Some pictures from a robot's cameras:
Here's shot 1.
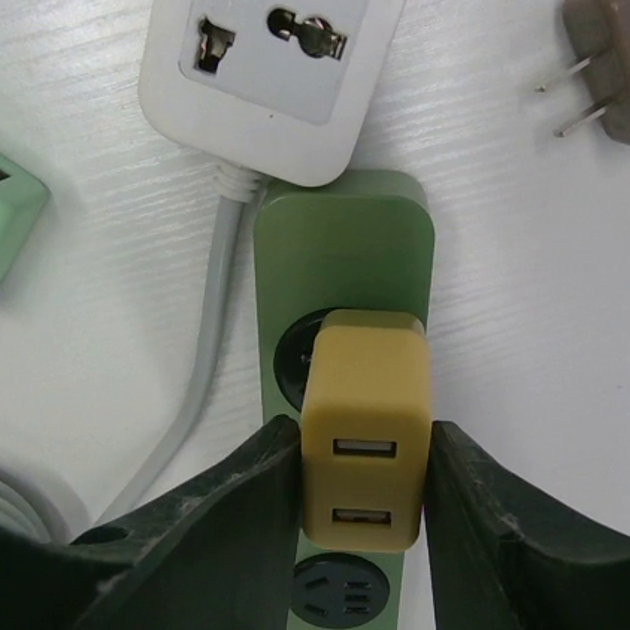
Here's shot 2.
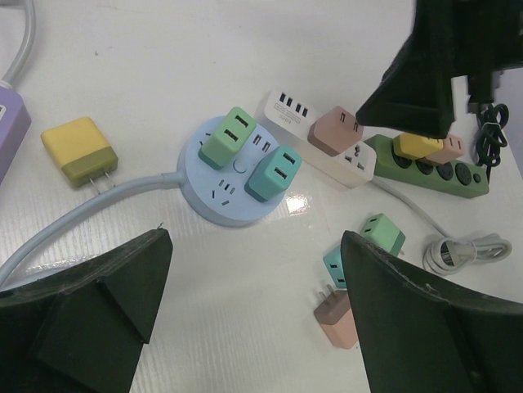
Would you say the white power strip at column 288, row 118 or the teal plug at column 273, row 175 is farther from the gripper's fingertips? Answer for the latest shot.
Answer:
The white power strip
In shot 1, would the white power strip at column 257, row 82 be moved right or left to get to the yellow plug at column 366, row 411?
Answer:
Right
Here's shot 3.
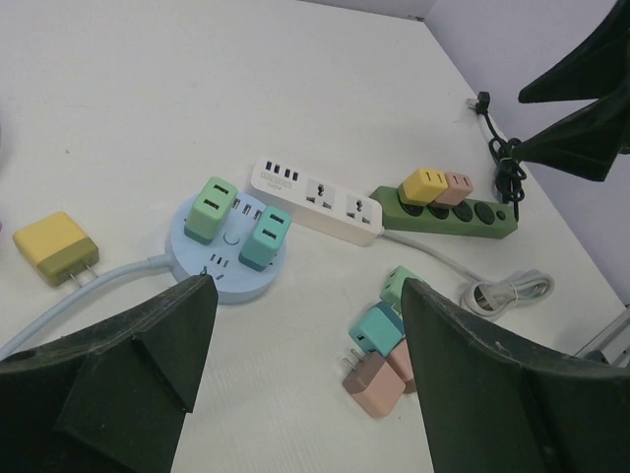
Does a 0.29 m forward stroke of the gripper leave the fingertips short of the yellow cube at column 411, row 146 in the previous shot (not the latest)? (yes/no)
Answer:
No
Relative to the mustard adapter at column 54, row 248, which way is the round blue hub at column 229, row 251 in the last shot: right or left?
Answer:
Right
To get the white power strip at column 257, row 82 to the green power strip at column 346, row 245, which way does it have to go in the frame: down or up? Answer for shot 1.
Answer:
Down
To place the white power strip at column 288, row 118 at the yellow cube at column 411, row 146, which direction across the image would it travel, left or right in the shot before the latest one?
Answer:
Right
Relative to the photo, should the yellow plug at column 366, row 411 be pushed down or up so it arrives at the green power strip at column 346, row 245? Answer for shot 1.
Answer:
Up
